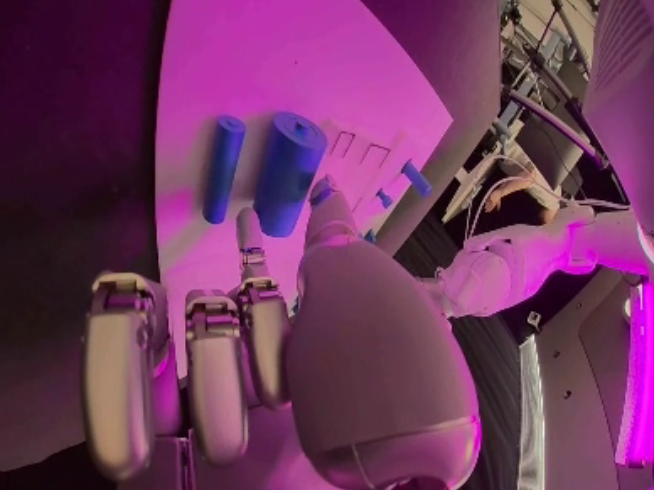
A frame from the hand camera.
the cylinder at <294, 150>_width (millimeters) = 27
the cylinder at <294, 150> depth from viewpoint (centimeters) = 11
